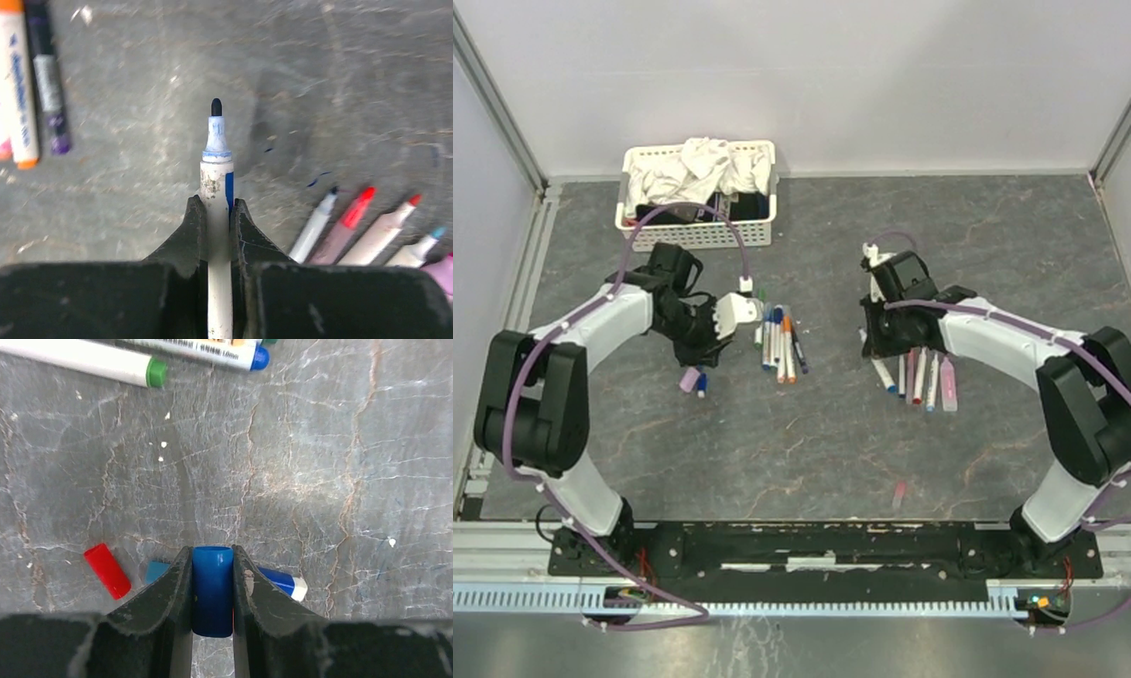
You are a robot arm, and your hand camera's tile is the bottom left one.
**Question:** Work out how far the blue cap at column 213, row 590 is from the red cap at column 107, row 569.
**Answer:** 82 millimetres

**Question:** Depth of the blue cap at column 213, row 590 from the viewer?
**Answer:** 115 millimetres

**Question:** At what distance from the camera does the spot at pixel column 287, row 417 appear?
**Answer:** 158 millimetres

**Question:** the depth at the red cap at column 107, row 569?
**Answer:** 172 millimetres

